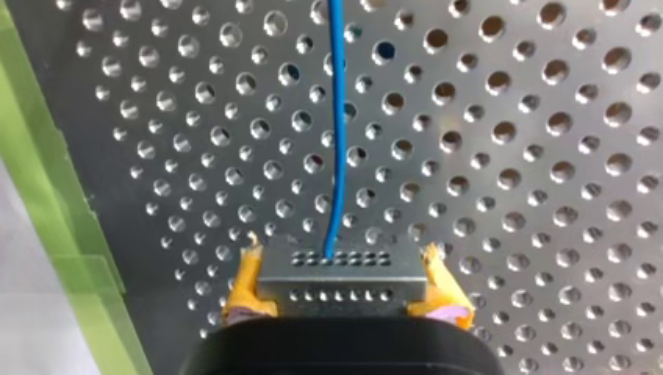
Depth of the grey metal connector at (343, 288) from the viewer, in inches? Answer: 4.5 inches from the camera.
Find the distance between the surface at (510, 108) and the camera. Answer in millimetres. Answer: It's roughly 183 millimetres from the lens.
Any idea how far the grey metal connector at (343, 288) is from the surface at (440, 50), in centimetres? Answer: That's roughly 10.9 centimetres.
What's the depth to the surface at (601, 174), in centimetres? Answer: Close to 18.6 centimetres.
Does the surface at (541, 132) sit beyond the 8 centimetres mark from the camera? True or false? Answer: True
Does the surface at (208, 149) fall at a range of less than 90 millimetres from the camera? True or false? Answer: False
